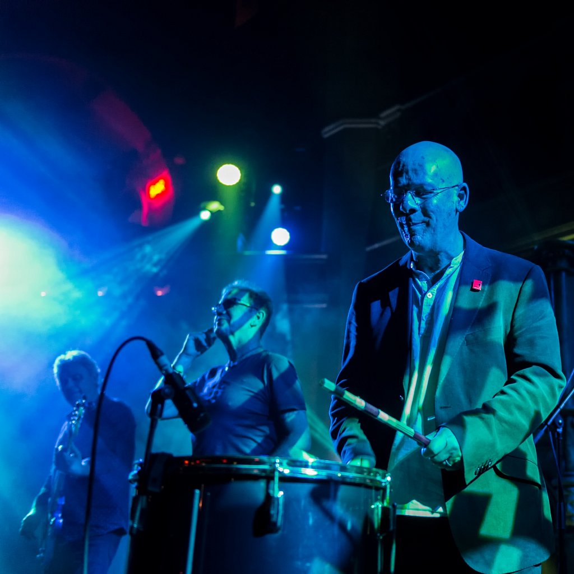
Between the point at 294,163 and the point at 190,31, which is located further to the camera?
the point at 294,163

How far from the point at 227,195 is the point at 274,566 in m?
6.34

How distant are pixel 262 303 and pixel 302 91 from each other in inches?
211

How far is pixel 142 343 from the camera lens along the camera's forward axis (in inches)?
302

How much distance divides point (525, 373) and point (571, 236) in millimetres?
4045

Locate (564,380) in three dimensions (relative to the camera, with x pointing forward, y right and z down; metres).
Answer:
(2.11, 0.94, 0.32)

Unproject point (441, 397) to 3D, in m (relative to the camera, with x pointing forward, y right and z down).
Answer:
(2.09, 0.52, 0.37)

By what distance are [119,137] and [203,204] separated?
1.33 metres

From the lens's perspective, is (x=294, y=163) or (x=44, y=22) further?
(x=294, y=163)

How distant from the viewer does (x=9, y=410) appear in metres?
7.12

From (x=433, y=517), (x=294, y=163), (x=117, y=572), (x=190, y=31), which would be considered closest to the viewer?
(x=433, y=517)

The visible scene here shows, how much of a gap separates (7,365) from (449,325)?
20.9 feet

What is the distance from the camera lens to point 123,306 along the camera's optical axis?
7785 millimetres

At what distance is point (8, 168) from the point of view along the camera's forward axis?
724 cm

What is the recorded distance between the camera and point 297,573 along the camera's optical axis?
1.81 metres

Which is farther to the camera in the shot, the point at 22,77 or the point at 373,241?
the point at 373,241

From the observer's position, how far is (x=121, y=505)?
4695 millimetres

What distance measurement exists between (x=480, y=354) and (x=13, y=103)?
6.38m

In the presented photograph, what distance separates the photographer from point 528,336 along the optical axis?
6.98 feet

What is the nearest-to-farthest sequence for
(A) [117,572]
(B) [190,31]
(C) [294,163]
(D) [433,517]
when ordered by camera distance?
(D) [433,517]
(A) [117,572]
(B) [190,31]
(C) [294,163]

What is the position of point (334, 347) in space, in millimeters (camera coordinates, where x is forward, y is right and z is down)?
(7730, 585, 751)

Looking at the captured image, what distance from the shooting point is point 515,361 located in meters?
2.14

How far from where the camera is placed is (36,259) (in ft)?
24.8
